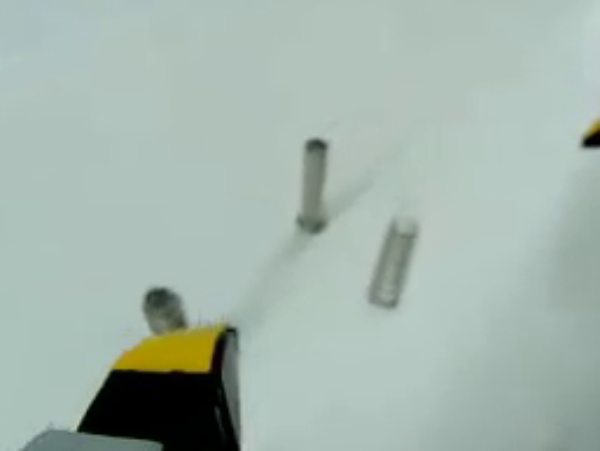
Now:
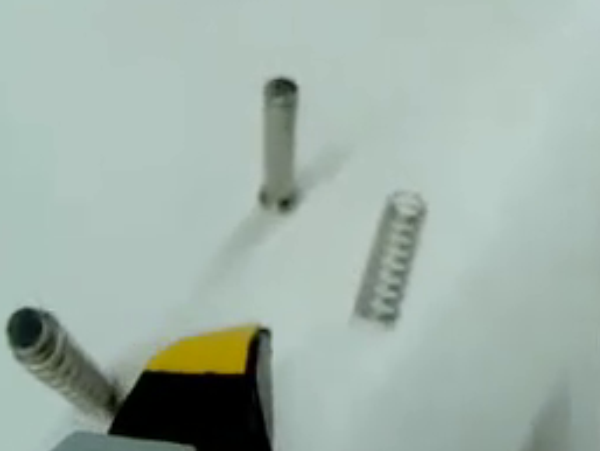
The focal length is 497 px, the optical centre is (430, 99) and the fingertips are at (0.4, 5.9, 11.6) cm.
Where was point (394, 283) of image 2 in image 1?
[397, 284]
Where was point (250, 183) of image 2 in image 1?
[289, 212]
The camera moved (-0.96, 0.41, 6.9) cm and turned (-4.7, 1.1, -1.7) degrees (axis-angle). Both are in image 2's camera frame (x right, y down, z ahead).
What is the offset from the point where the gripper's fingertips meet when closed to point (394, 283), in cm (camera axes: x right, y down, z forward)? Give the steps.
Same point in image 1: (397, 284)
Lens distortion: small
Without the rotation = (397, 284) rotated by (4.7, -1.1, 1.7) degrees = (384, 238)
Shift in y = 238 - 283 = -45 px
Pixels from centre = 238 - 99 = 139 px
Depth = (focal length × move down - pixels from centre × move ahead) / shift = (497 × 0.41 - 139 × 6.9) / (-45) = (203.77 - 959.1) / (-45) = -755.33 / (-45) = 16.8 cm
Right of the camera ≈ -1.3 cm
Down from the camera ≈ 6.5 cm
From the fingertips = (right, down, depth) - fingertips = (-1.3, 6.5, 16.8) - (0.4, 5.9, 11.6) = (-1.7, 0.6, 5.2) cm
Would closing now pinch that exact spot? no
